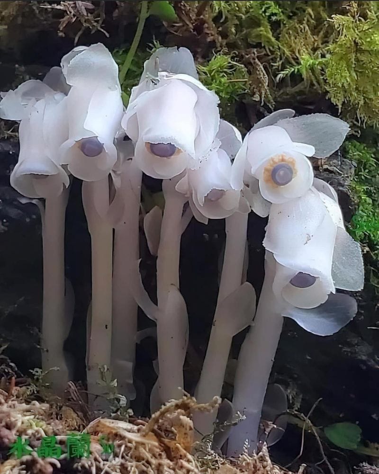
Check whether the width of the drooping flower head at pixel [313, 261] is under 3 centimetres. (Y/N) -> Y
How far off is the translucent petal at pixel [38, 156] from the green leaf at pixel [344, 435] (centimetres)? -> Estimated: 10.3 centimetres.
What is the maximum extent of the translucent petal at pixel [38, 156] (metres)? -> Roughly 0.020 metres.
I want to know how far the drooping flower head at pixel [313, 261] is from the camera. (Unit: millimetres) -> The depth is 165 millimetres.
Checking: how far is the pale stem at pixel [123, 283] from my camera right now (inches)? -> I'd say 7.6 inches.
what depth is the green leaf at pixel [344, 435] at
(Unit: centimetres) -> That's 20.5 centimetres.
